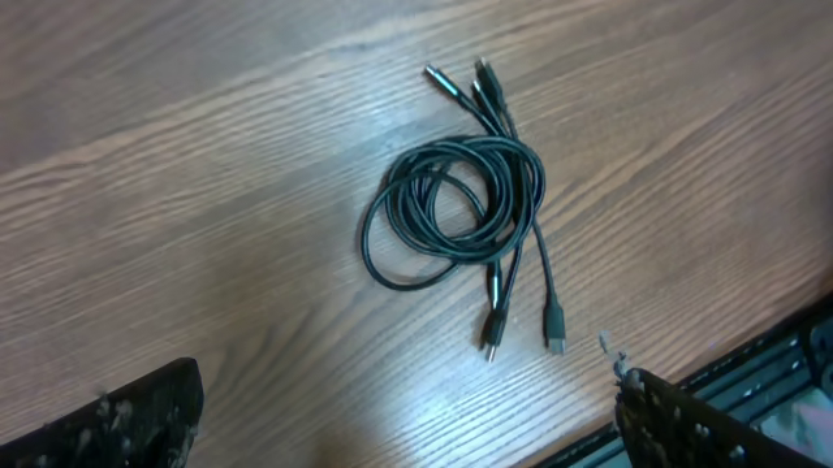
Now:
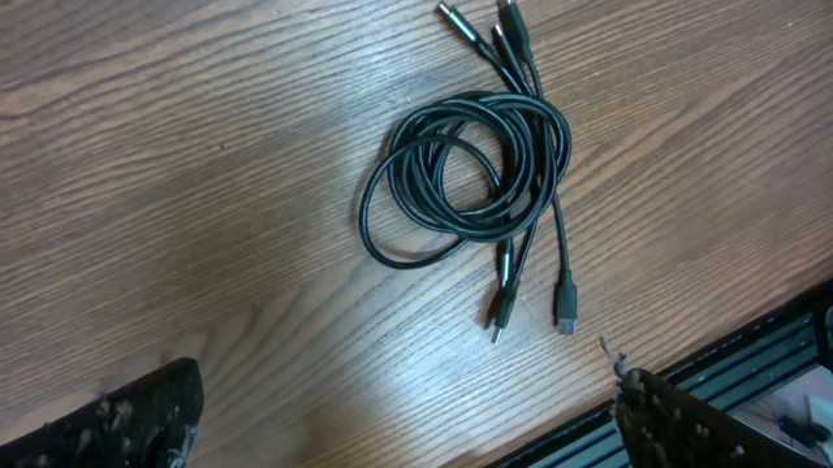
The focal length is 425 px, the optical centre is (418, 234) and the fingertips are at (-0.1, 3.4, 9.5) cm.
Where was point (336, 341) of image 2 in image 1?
[342, 360]
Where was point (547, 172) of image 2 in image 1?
[525, 201]
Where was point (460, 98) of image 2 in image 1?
[445, 140]
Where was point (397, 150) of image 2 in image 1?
[391, 184]
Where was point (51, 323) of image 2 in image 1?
[93, 339]
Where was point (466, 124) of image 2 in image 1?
[453, 163]
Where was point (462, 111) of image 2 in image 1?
[448, 151]
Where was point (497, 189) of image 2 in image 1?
[484, 219]
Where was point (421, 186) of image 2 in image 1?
[415, 217]
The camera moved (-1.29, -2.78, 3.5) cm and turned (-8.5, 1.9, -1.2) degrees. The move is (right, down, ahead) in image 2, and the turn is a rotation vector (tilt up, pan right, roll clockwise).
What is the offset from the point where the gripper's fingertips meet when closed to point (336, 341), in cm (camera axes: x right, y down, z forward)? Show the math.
Same point in image 1: (342, 360)
Lens distortion: small
Without the rotation = (342, 360) rotated by (8.5, -1.9, 1.2) degrees = (328, 293)
Parallax in y = 293 - 341 = -48 px
Pixels from centre = 293 - 234 = 59 px
Depth = (focal length * move down - pixels from centre * move ahead) / parallax = (425 * (-2.78) - 59 * 3.5) / (-48) = (-1181.5 - 206.5) / (-48) = -1388 / (-48) = 28.9 cm
Right of the camera = (x - centre x) * depth / focal length = (336 - 418) * 28.9 / 425 = -5.6 cm
Down from the camera = (y - centre y) * depth / focal length = (341 - 234) * 28.9 / 425 = 7.3 cm
Offset = (right, down, depth) - fingertips = (-5.6, 7.3, 28.9) - (-0.1, 3.4, 9.5) = (-5.5, 3.9, 19.4) cm
Between the fingers? no
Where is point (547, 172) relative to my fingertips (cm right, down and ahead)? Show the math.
Same point in image 1: (525, 201)
Lens distortion: small
Without the rotation = (525, 201) rotated by (8.5, -1.9, 1.2) degrees = (514, 139)
Parallax in x = 514 - 547 = -33 px
Pixels from centre = 514 - 418 = 96 px
Depth = (focal length * move right - pixels from centre * move ahead) / parallax = (425 * (-1.29) - 96 * 3.5) / (-33) = (-548.25 - 336) / (-33) = -884.25 / (-33) = 26.8 cm
Right of the camera = (x - centre x) * depth / focal length = (547 - 418) * 26.8 / 425 = 8.1 cm
Down from the camera = (y - centre y) * depth / focal length = (172 - 234) * 26.8 / 425 = -3.9 cm
Offset = (right, down, depth) - fingertips = (8.1, -3.9, 26.8) - (-0.1, 3.4, 9.5) = (8.2, -7.3, 17.3) cm
Between the fingers? no
